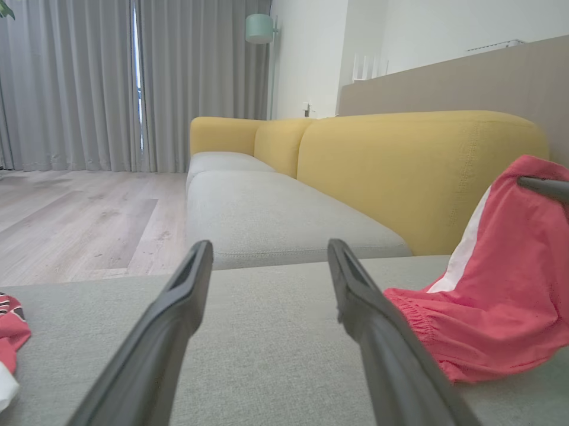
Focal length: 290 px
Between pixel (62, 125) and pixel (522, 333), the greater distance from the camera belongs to pixel (62, 125).
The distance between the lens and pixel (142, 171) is 340 centimeters.
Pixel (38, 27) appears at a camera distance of 276 centimeters.
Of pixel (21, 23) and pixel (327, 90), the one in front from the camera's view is pixel (327, 90).
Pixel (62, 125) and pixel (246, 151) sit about 212 centimeters from each other.
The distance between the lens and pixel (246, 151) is 281 centimeters.
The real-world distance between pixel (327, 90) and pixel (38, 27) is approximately 307 centimeters.
